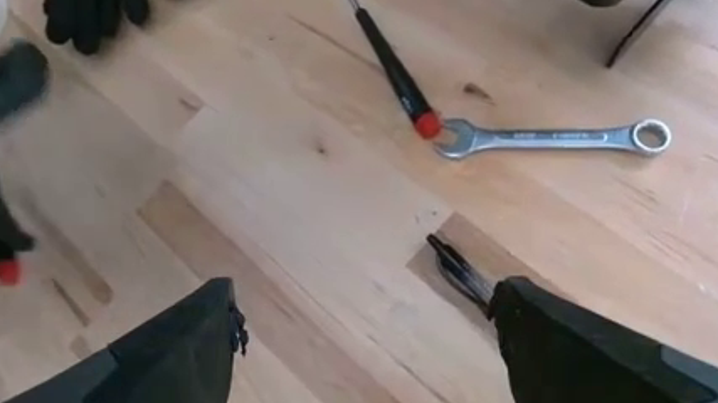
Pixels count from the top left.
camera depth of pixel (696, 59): 0.338 metres.
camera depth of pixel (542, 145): 0.329 metres.
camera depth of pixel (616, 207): 0.313 metres.
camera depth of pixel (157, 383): 0.065 metres.
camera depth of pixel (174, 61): 0.396 metres.
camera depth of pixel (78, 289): 0.341 metres.
